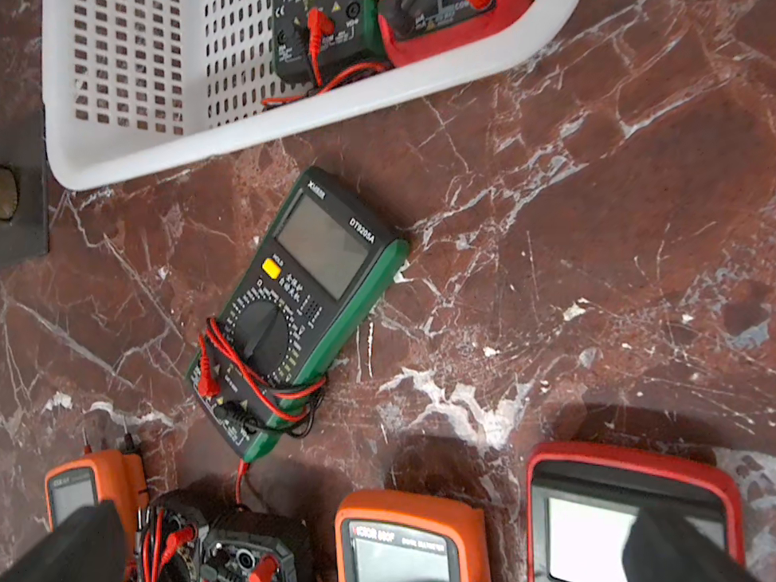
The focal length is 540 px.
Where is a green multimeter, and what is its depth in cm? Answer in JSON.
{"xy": [327, 261], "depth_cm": 33.4}
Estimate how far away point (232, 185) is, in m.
0.420
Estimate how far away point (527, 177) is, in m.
0.300
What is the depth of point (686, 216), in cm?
25.9
